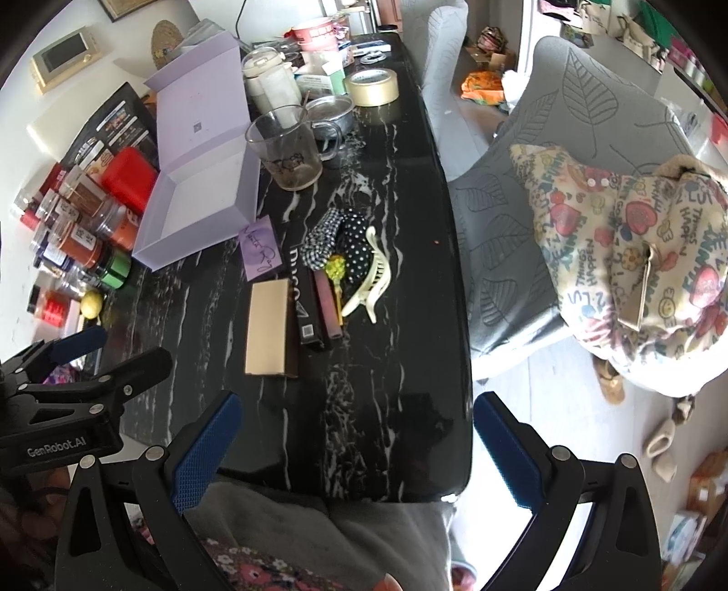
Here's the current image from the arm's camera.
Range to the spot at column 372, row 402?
268 mm.
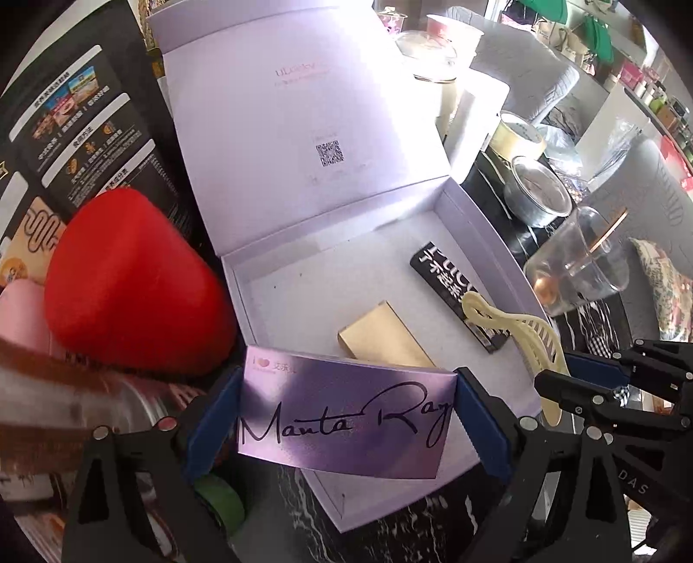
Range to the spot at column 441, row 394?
99 mm.
